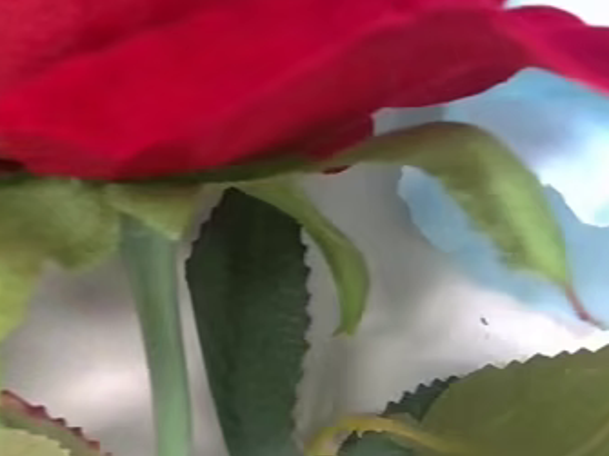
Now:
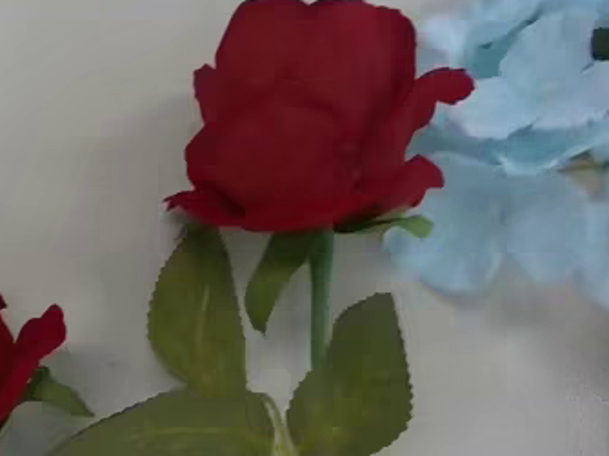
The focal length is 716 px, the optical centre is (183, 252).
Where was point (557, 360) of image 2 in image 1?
out of view
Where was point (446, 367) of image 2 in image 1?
out of view
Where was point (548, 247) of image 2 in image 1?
out of view
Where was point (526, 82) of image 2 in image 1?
out of view
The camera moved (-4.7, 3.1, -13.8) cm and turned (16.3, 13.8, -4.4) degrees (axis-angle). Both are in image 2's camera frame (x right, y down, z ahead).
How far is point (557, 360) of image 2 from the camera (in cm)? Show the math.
Match in image 1: out of view, so can't triangulate
Depth ≈ 27.8 cm
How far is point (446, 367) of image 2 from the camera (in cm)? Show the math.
Match in image 1: out of view, so can't triangulate
Depth ≈ 26.5 cm
